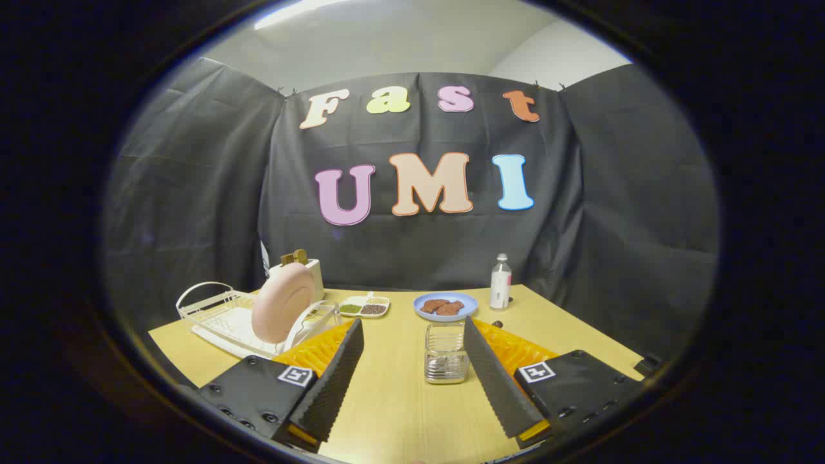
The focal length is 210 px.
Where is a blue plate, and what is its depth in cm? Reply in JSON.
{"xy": [442, 295], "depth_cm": 72.5}
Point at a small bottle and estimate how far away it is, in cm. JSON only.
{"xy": [503, 274], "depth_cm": 58.9}
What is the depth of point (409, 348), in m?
0.420
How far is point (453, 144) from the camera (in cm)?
91.2
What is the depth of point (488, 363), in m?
0.086
